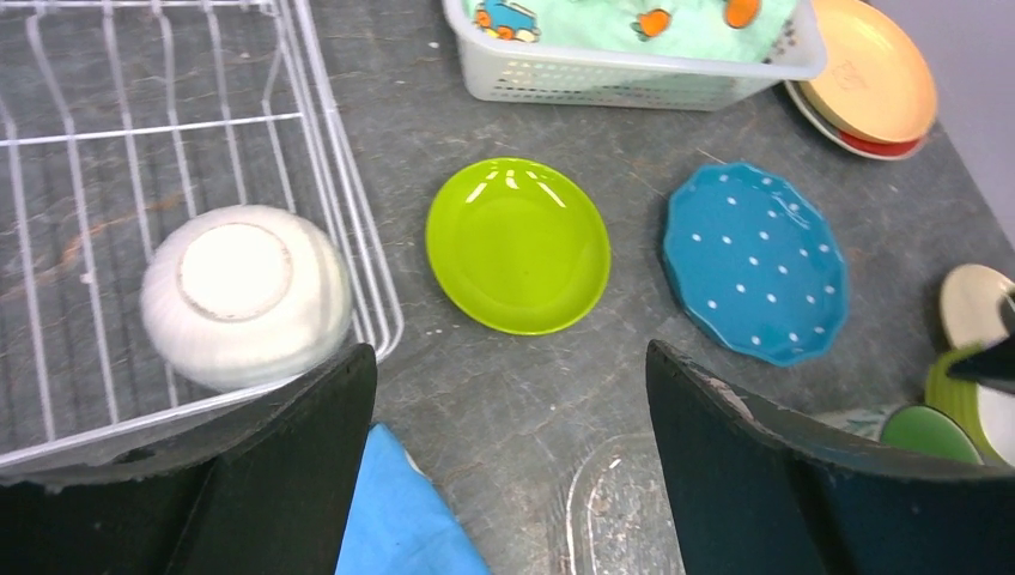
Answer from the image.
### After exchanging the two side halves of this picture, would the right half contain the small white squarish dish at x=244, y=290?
Yes.

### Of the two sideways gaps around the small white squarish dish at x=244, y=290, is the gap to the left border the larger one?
No.

